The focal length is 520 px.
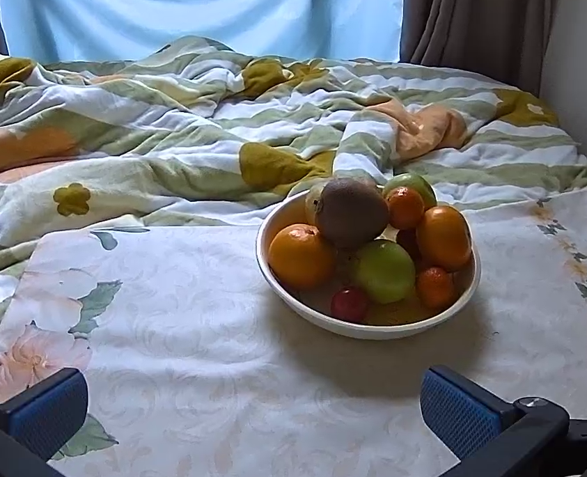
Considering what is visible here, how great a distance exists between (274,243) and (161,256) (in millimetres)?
122

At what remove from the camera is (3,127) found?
935 mm

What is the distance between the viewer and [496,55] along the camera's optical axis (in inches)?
58.58

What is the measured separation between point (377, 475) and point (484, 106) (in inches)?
41.23

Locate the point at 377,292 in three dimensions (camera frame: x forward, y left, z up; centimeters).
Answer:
(41.0, -6.7, -4.2)

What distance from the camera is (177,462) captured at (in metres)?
0.32

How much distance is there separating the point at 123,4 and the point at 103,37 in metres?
0.13

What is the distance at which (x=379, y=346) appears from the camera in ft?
1.33

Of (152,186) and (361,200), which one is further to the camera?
(152,186)

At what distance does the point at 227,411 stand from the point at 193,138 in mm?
702

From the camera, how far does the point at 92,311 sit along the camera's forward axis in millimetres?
424

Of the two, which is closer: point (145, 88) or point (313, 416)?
point (313, 416)

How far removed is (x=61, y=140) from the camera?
93.4cm

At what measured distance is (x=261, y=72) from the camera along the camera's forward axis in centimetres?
126.4

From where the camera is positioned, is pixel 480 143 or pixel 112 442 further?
pixel 480 143

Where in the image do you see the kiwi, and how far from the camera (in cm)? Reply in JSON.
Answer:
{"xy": [351, 210], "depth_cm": 41.2}

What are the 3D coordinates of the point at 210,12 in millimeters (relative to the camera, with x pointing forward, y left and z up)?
(1511, 250, 711)

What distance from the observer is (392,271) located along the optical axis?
409 millimetres
